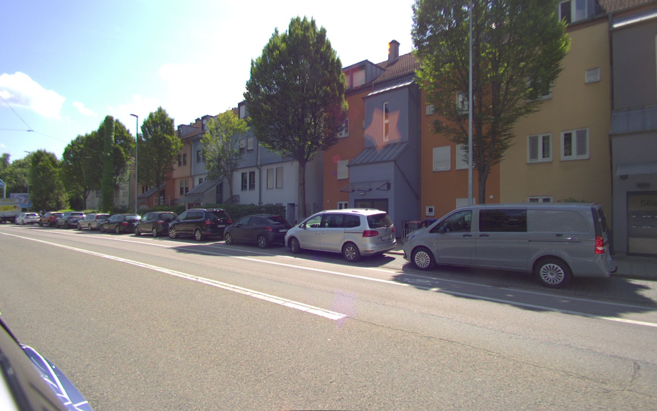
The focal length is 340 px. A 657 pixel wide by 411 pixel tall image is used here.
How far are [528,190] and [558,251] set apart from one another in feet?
28.5

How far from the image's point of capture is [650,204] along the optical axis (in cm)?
1080

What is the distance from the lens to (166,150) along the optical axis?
31.8 meters

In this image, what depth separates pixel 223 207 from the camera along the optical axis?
2671 centimetres

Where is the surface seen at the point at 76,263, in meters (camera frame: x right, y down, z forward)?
(-6.96, 1.61, 9.62)

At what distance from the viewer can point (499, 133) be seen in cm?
1362

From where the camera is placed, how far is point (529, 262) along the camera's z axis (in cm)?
812

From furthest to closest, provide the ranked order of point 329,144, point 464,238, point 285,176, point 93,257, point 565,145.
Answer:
point 285,176
point 329,144
point 565,145
point 93,257
point 464,238

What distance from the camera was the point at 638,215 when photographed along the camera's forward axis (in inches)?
432

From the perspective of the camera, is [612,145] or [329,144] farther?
[329,144]

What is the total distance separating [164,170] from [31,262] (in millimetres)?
23692

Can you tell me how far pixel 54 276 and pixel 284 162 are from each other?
1832 centimetres

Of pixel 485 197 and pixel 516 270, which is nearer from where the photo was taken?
pixel 516 270

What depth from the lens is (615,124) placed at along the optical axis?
13.3 m

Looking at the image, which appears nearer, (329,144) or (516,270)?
(516,270)

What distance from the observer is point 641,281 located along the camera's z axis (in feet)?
26.3

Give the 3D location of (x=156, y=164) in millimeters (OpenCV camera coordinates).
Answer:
(-15476, -3603, 31658)

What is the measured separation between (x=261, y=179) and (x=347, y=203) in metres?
8.44

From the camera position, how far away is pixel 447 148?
17.9 m

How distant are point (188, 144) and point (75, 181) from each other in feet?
62.3

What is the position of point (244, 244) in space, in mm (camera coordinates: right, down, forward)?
(-3653, 1783, 15867)

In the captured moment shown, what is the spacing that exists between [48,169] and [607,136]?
5975cm

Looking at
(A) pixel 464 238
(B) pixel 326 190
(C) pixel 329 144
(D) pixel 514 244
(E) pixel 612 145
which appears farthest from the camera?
(B) pixel 326 190
